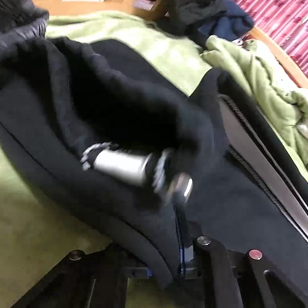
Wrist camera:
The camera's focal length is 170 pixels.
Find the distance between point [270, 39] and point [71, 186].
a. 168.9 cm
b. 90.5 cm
b
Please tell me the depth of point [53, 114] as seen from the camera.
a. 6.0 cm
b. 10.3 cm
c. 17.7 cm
b
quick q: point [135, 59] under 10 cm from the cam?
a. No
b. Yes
a
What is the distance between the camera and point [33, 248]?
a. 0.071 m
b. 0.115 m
a
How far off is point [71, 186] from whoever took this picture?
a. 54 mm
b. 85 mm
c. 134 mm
b
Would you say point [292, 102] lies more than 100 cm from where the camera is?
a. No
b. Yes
a
